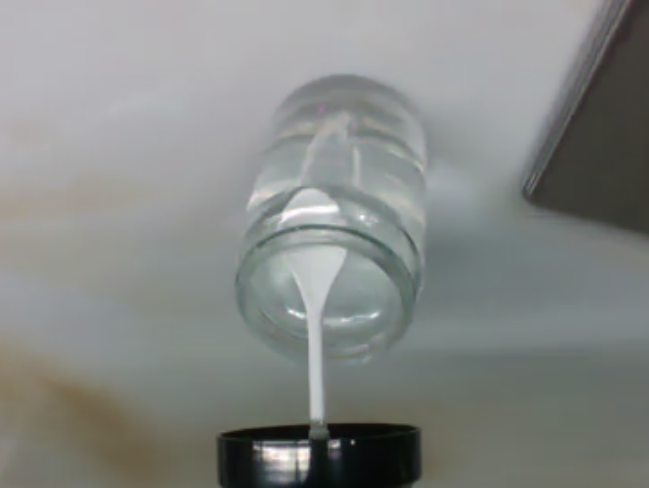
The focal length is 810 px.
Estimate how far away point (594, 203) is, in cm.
32.9
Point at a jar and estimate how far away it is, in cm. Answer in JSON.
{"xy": [339, 185], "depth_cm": 26.2}
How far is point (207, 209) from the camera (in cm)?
36.9
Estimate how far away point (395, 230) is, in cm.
25.9
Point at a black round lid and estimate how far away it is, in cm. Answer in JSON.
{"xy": [291, 474], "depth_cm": 15.0}
